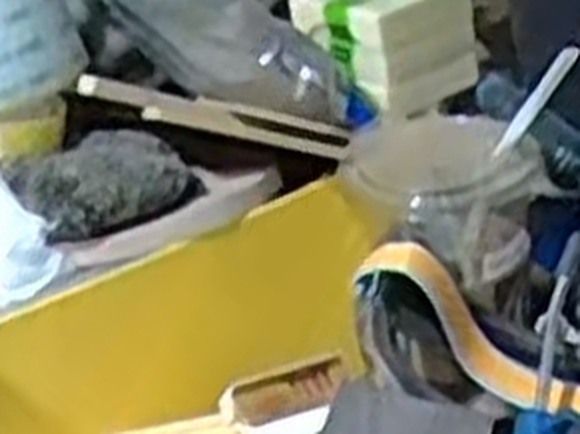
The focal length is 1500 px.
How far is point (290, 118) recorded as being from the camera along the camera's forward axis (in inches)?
30.04

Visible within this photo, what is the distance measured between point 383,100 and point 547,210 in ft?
0.356

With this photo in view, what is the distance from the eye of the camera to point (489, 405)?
2.259ft

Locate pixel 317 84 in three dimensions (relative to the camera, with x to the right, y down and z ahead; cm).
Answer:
(1.4, -6.7, 76.5)

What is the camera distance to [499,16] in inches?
34.16

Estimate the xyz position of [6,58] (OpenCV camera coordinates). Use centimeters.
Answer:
(-12.9, -7.3, 71.8)

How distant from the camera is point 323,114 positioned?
2.548 feet

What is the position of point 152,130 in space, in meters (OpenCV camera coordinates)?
(-0.066, -0.042, 0.745)

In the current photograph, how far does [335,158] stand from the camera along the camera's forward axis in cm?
72.8

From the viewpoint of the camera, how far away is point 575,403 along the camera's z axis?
671 millimetres

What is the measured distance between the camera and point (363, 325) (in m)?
0.672

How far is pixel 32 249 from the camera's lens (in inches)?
27.25

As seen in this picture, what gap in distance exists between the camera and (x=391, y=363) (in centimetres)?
66.4
